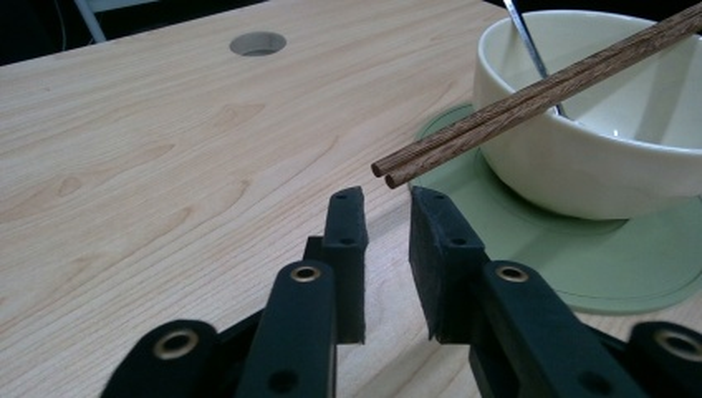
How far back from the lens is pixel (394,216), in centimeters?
Maybe 18.8 cm.
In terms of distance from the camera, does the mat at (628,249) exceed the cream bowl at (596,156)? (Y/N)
Y.
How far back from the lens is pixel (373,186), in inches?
It's 8.0 in away.
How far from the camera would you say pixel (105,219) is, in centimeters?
Roughly 18.4 cm.
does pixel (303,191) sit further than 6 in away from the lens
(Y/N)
Y.
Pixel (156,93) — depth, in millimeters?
Roughly 264 mm from the viewpoint.
